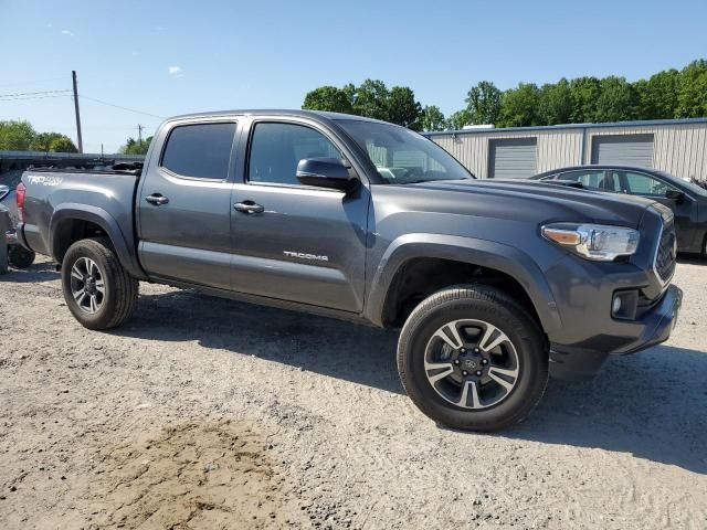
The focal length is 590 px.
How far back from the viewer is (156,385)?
13.6 ft

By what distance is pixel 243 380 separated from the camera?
4262 millimetres

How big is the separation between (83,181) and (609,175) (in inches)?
328

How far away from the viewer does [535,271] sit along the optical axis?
10.5 ft

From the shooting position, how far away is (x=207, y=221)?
4.50 meters

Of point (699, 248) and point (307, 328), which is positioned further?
point (699, 248)

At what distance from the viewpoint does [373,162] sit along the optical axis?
406 cm

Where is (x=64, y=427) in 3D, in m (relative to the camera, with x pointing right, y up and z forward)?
(-1.72, -0.97, 3.49)

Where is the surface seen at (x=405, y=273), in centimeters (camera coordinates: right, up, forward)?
(34, -5, 375)

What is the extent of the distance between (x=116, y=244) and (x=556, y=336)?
3.69m

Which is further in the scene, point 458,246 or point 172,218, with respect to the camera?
point 172,218

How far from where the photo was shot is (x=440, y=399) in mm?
3516

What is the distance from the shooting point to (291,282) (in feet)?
13.5

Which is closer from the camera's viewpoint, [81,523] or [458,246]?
[81,523]

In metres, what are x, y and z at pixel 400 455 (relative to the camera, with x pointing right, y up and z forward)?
(0.26, -1.04, 3.20)

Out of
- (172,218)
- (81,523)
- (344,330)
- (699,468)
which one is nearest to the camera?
(81,523)

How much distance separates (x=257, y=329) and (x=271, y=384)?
141 cm

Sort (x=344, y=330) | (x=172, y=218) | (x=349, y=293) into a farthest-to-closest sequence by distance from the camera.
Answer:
(x=344, y=330) > (x=172, y=218) > (x=349, y=293)

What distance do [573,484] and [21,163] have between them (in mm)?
24163

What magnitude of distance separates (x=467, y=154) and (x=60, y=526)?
87.7 feet

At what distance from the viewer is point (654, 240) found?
10.6 ft

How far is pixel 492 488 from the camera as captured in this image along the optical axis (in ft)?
9.47

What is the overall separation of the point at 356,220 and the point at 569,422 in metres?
1.84
